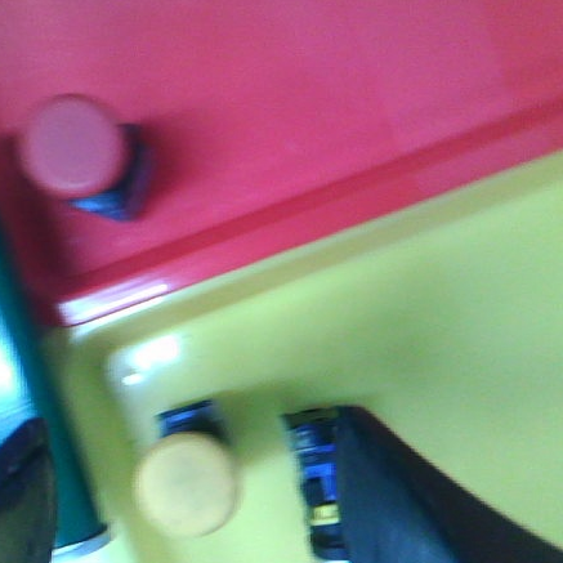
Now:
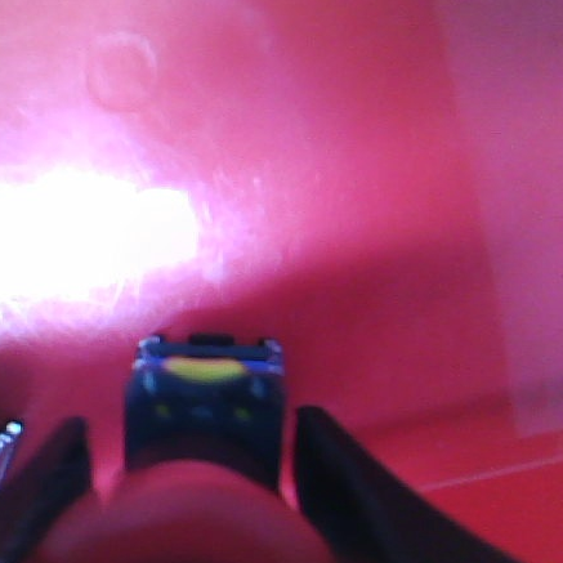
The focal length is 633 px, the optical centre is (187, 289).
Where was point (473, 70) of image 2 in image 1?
out of view
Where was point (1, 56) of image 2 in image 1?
out of view
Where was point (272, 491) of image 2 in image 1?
on the gripper
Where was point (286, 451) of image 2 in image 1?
on the gripper
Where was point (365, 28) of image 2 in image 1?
out of view
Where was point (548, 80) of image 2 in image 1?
out of view
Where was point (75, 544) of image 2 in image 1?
on the gripper
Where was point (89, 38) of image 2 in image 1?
out of view
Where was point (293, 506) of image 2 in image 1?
on the gripper
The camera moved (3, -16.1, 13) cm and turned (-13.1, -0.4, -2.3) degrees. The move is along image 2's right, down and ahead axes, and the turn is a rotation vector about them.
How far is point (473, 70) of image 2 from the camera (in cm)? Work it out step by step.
In image 1: out of view, so can't triangulate
Depth by eye ≈ 13.0 cm
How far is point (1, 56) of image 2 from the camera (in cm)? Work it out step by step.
In image 1: out of view, so can't triangulate
Depth by eye ≈ 13.6 cm
